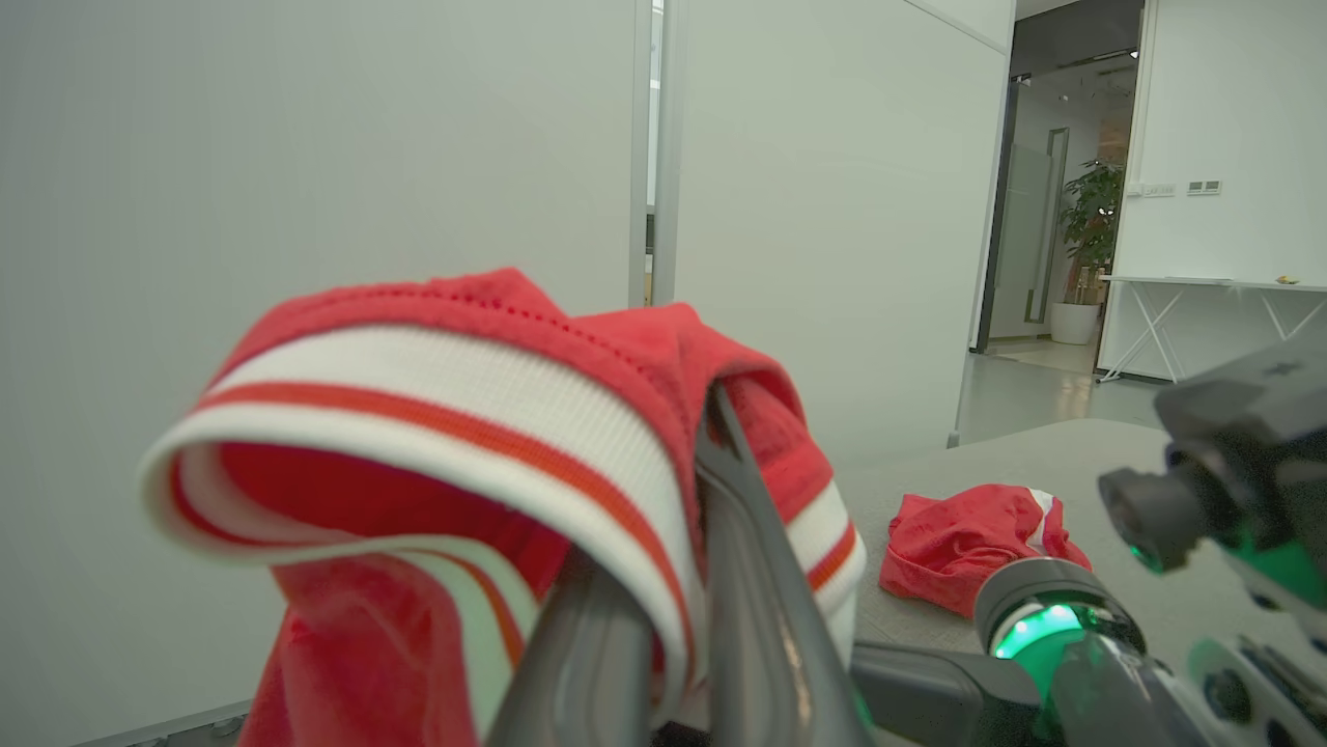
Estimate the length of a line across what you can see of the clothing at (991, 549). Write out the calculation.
Physical span ≈ 16.9 cm
Endpoints: (882, 564), (1068, 539)
Span in pixels = sqrt((1068 - 882)^2 + (564 - 539)^2) = 188 px
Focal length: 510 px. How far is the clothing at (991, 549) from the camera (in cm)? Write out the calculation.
Distance from the camera = focal length * physical span / span in pixels = 510 * 16.9 / 188 = 45.8 cm
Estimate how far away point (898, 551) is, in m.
0.485
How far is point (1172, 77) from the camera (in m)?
2.795
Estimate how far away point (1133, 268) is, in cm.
310.5
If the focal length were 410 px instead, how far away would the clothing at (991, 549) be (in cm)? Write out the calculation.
Distance from the camera = focal length * physical span / span in pixels = 410 * 16.9 / 188 = 36.9 cm
